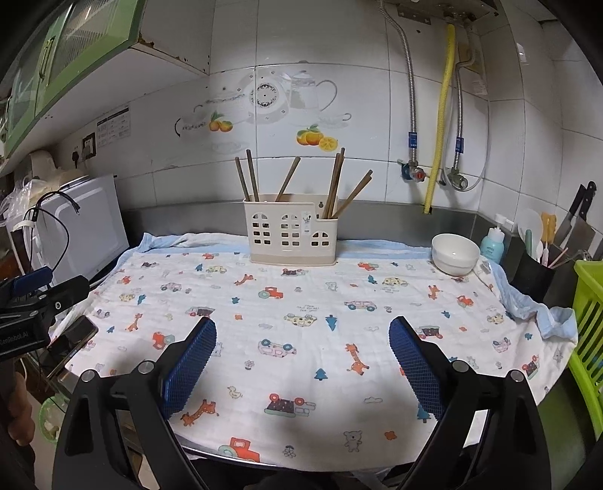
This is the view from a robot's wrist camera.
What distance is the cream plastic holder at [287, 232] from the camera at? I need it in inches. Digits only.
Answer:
18.7
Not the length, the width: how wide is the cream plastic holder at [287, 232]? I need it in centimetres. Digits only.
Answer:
18.9
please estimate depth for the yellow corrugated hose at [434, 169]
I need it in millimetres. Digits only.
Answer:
501
